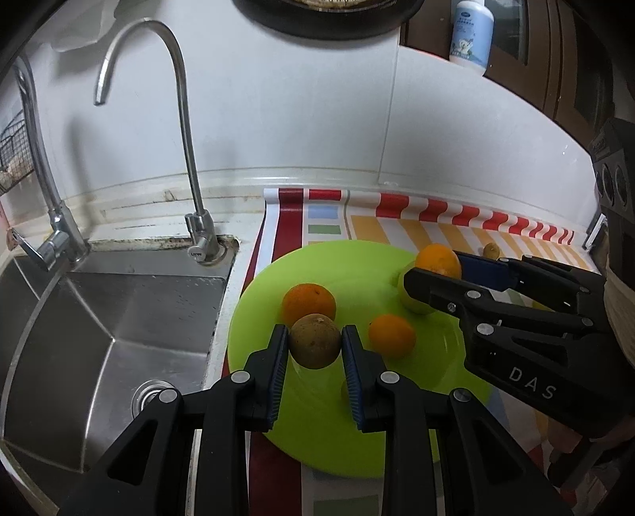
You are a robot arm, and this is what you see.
When the point at x=429, y=117 and the sink at x=119, y=317 are compared by camera distance, the farther is the point at x=429, y=117.
Between the point at x=268, y=390 and the brownish fruit at x=314, y=340, the one more in the foreground is the point at x=268, y=390.
From where the picture was taken, the point at x=132, y=115 is about 219mm away.
distance from the brownish fruit at x=314, y=340 to the sink at x=119, y=317 is roughly 247mm
The camera's distance to the point at x=305, y=224 comes out to 312mm.
Judging by eye, the point at x=424, y=131 is 267mm from the camera.
The straight-line distance between the point at x=232, y=175 and the point at x=268, y=390 is 303mm.
In camera coordinates, the point at x=276, y=118 has a depth of 258mm.
